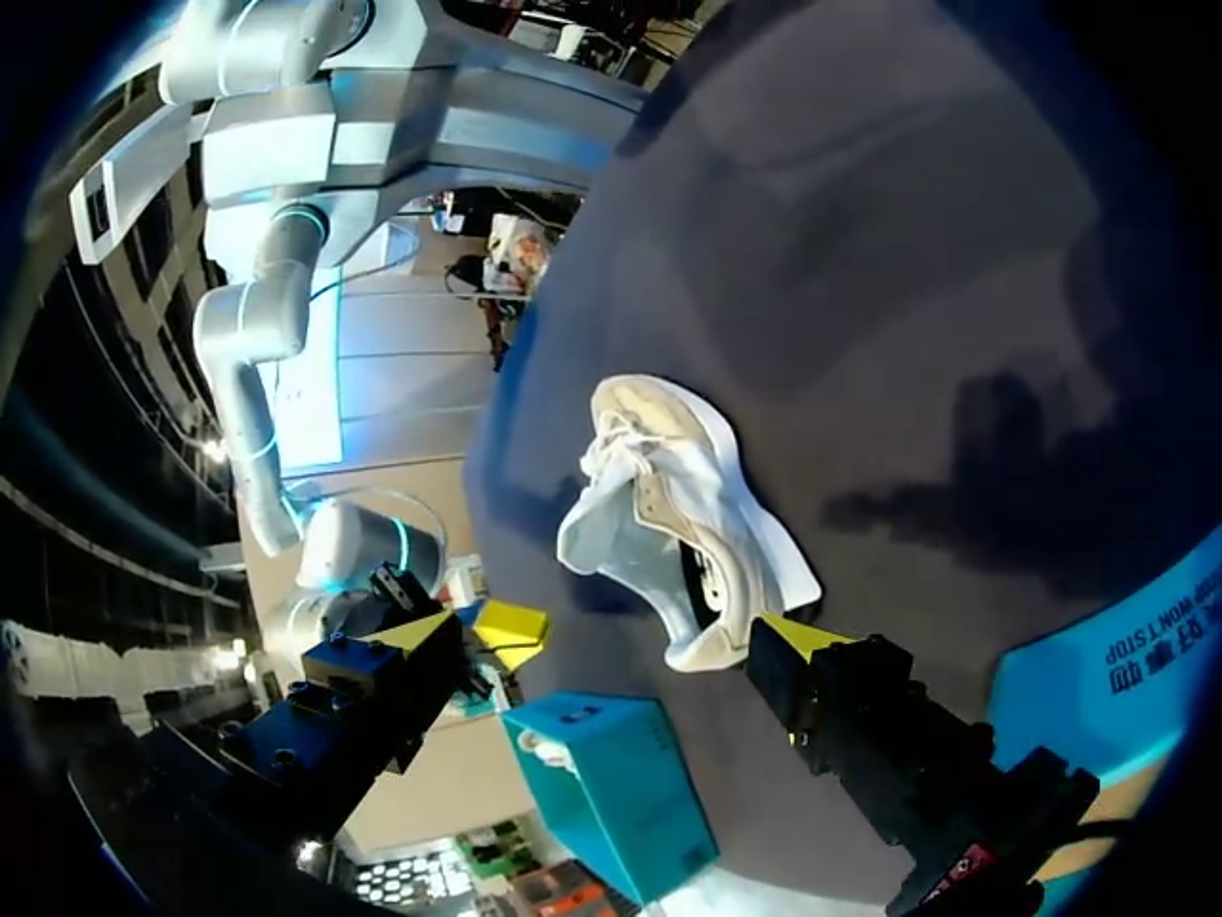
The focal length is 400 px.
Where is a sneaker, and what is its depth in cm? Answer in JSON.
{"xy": [659, 516], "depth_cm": 26.5}
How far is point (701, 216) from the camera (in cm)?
32.2
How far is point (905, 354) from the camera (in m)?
0.201
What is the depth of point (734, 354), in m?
0.323
